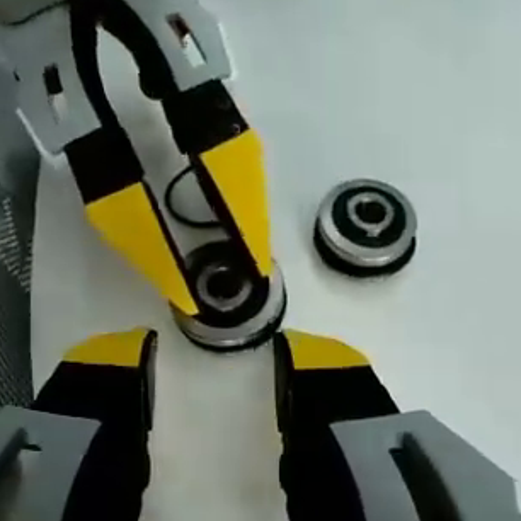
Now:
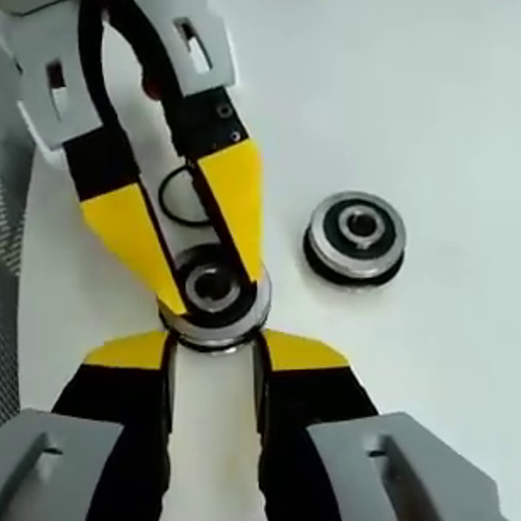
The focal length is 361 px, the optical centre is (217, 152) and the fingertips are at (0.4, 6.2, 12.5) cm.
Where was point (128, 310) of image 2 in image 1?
[139, 315]
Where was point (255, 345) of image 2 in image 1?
[273, 343]
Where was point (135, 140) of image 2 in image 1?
[137, 142]
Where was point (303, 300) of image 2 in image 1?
[317, 293]
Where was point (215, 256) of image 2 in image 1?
[225, 253]
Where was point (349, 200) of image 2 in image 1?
[357, 187]
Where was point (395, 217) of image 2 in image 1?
[404, 202]
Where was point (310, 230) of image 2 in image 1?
[320, 221]
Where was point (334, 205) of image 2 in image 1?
[342, 193]
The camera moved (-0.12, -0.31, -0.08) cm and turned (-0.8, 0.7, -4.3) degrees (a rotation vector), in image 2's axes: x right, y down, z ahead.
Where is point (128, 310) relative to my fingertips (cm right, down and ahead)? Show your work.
Same point in image 1: (139, 315)
Lens distortion: too large to triangulate
Depth ≈ 13.5 cm
Right of the camera ≈ -3.6 cm
Down from the camera ≈ 6.5 cm
Offset = (right, down, depth) - fingertips = (-3.6, 6.5, 13.5) - (0.4, 6.2, 12.5) = (-4.0, 0.3, 1.0) cm
Would closing now pinch that exact spot? maybe
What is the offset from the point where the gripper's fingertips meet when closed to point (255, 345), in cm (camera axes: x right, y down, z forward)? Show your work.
Same point in image 1: (273, 343)
Lens distortion: too large to triangulate
Depth ≈ 11.2 cm
Right of the camera ≈ 1.3 cm
Down from the camera ≈ 6.7 cm
Offset = (right, down, depth) - fingertips = (1.3, 6.7, 11.2) - (0.4, 6.2, 12.5) = (0.9, 0.5, -1.3) cm
Would closing now pinch that exact spot? yes
